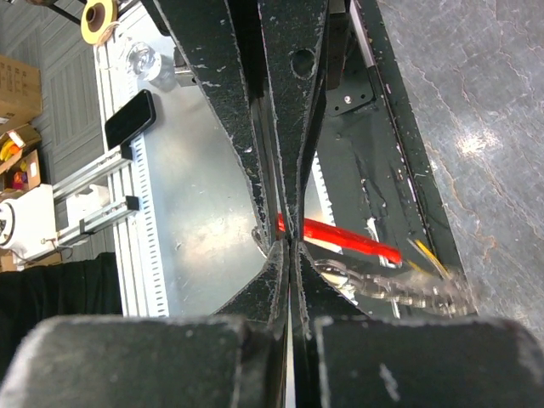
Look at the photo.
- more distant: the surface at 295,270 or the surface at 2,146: the surface at 2,146
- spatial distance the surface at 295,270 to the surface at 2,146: 306.2 centimetres
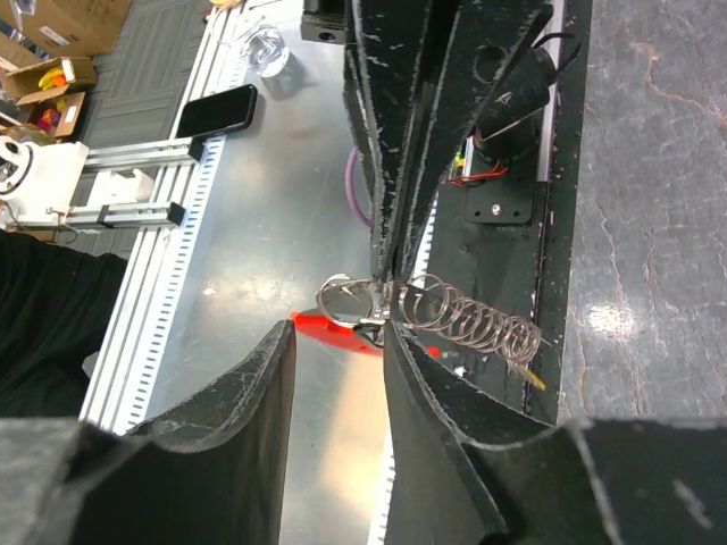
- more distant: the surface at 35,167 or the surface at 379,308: the surface at 35,167
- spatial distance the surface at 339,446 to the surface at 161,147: 54.7 centimetres
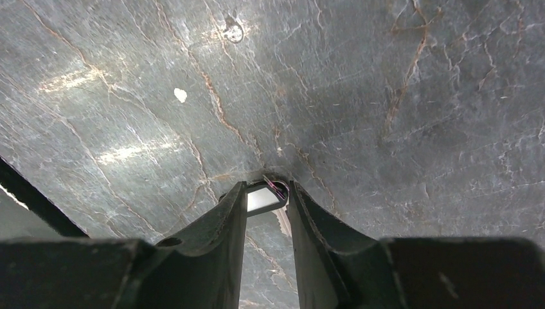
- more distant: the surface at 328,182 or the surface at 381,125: the surface at 328,182
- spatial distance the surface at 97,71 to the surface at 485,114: 17.3 centimetres
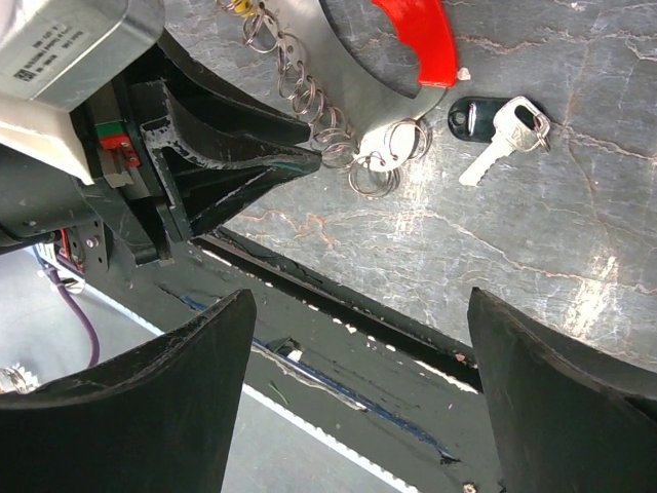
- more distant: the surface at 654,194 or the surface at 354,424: the surface at 354,424
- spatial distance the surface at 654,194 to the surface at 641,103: 4.1 centimetres
